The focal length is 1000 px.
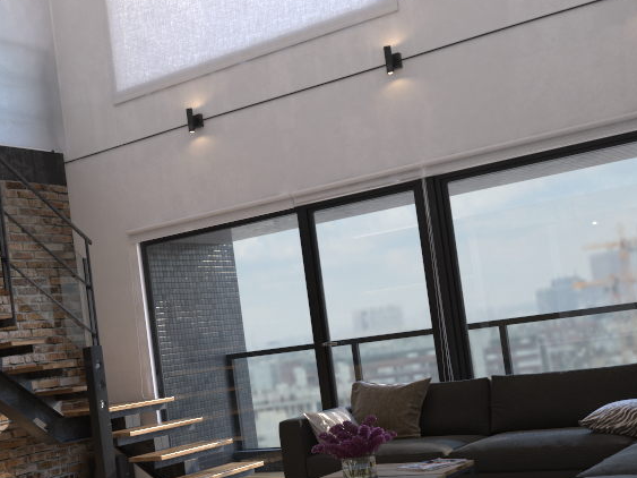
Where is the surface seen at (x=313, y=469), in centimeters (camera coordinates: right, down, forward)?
(-3, 137, 591)

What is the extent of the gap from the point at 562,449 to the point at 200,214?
3640mm

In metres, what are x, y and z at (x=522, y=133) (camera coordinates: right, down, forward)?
(1.29, -0.67, 6.64)

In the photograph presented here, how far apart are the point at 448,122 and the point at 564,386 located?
1.96 m

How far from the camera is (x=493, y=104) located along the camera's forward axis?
6.74 m

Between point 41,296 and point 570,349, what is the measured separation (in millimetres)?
3545

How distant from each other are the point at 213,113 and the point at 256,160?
0.56 m

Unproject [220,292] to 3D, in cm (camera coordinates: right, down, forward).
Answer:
(-78, 42, 787)

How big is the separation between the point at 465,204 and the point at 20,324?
3.63m

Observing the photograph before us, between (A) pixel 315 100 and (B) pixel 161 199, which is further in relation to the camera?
(B) pixel 161 199

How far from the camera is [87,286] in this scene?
7227 millimetres

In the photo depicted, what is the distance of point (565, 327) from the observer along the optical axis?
6543mm

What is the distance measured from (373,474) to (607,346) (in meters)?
2.45

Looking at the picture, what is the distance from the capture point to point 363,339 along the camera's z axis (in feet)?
23.8

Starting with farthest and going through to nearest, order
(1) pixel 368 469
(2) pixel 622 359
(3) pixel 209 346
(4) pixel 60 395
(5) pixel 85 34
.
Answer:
(5) pixel 85 34, (3) pixel 209 346, (4) pixel 60 395, (2) pixel 622 359, (1) pixel 368 469

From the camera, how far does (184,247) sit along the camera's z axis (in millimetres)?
8061

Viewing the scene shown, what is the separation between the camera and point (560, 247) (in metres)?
6.57

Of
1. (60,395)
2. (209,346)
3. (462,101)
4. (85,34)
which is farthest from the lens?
(85,34)

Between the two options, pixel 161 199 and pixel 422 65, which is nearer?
pixel 422 65

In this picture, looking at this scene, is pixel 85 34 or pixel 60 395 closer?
pixel 60 395

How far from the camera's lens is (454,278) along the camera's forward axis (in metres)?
6.90

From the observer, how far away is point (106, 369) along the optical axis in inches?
329

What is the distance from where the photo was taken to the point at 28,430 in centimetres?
726
